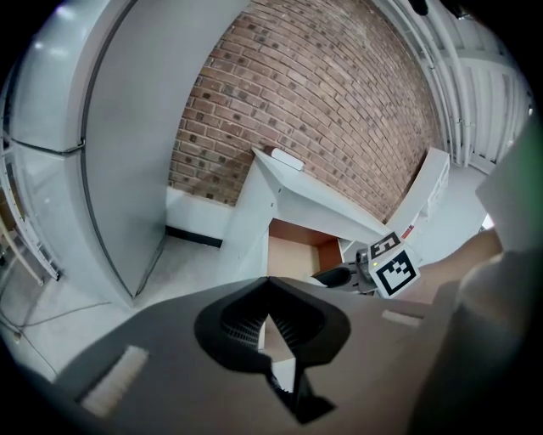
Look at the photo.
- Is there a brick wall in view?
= Yes.
